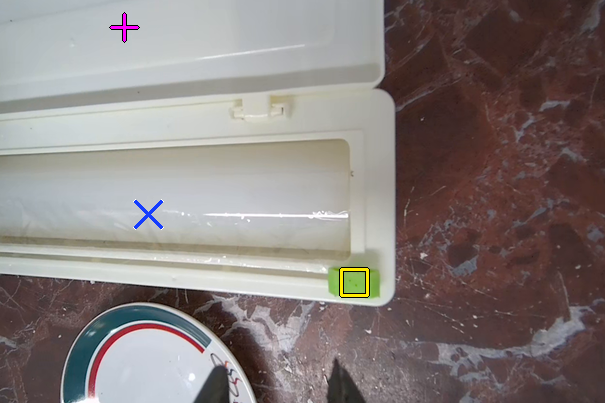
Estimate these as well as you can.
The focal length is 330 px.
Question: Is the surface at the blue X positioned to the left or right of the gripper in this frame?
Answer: Left.

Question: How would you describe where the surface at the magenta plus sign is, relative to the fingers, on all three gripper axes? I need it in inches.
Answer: 3.3 inches left, then 3.3 inches up, then 5.2 inches forward.

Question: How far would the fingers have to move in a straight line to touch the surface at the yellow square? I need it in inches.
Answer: 2.4 inches.

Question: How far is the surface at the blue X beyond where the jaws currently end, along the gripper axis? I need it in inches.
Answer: 3.9 inches.

